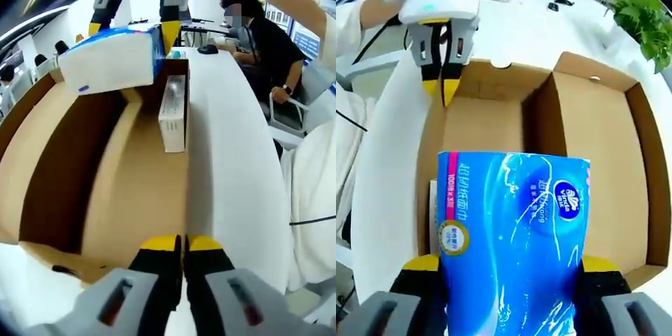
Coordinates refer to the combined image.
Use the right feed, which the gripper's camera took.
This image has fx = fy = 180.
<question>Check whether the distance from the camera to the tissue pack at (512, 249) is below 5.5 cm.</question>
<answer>no</answer>
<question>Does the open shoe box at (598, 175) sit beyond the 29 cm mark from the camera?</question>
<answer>no</answer>
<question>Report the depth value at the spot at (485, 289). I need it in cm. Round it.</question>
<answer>7</answer>
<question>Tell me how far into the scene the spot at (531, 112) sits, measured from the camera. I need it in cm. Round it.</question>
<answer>29</answer>
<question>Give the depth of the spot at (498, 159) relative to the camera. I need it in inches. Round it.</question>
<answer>3</answer>
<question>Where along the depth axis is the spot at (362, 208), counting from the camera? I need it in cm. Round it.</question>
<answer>20</answer>
